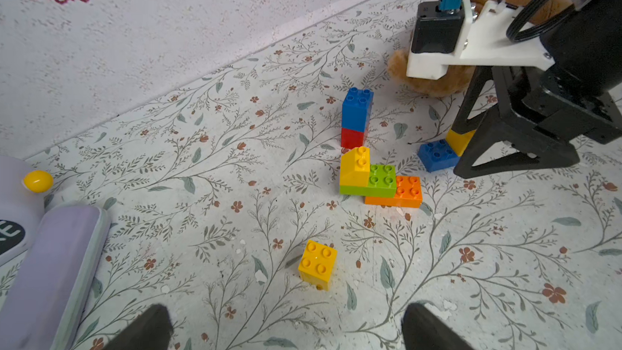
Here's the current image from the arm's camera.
[request] Could you tell me how far apart the yellow brick at pixel <315, 267> and the brown plush toy at pixel <452, 83> really are? In millimetres, please. Leave out the unit.
[reply] 302
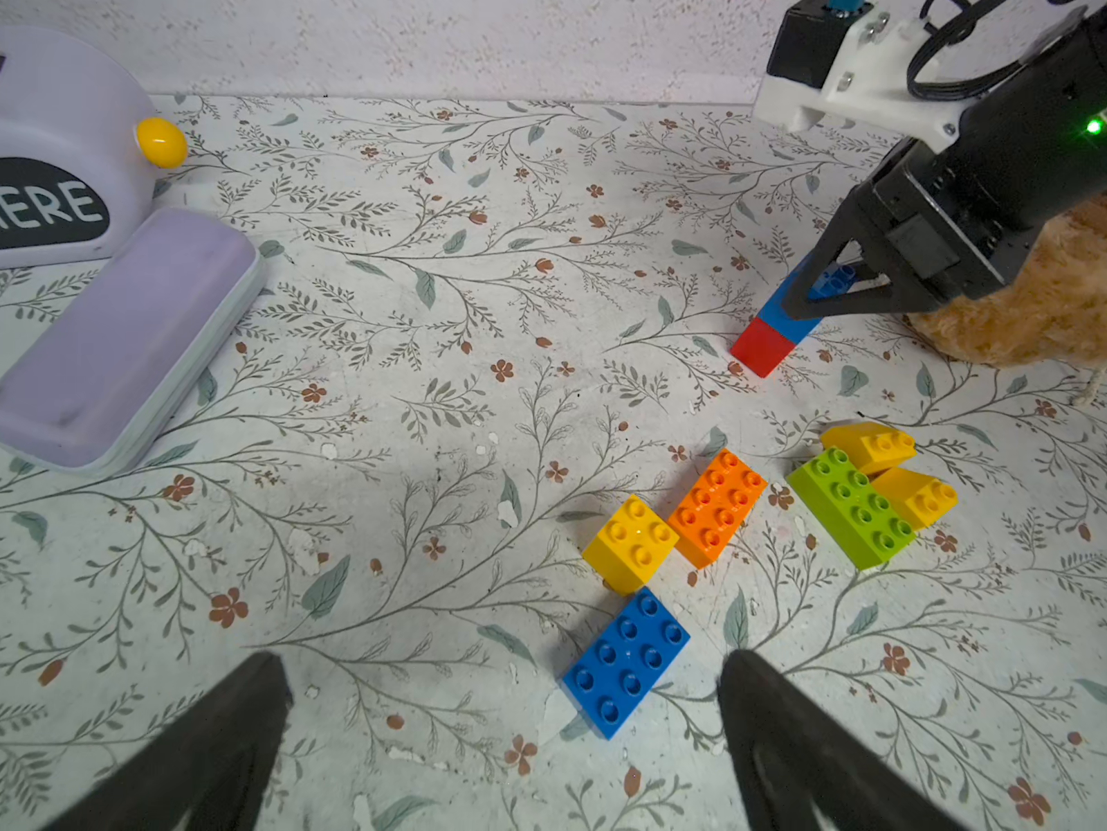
[request] Could you tell me how far apart the lime green brick at pixel <834, 489> and the lego at pixel <632, 653> really are? In millimetres, please. Leave out the unit.
[reply] 158
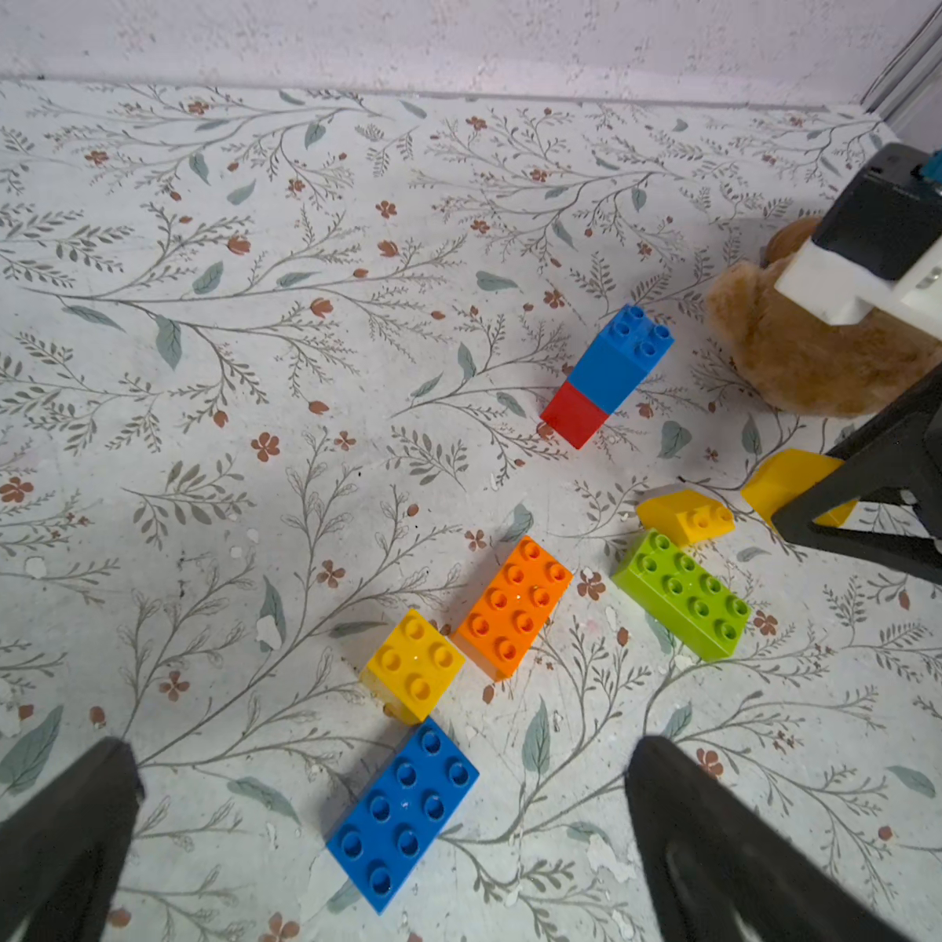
[request] Could you tell me how far apart the lego at pixel <660, 577> and the blue brick at pixel <382, 838> really are? In millimetres, please. Leave out the unit.
[reply] 177
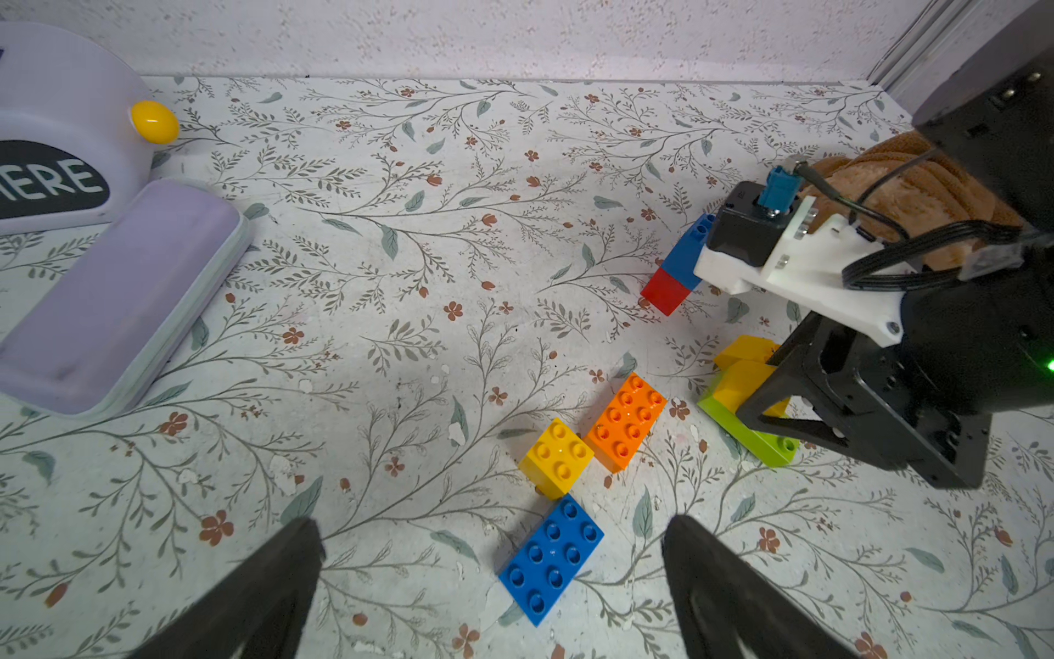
[request] Could you tell me how far apart the yellow square at pixel <554, 463> and the blue brick at pixel <547, 564> really are? In millimetres, please. Leave out the unit.
[reply] 54
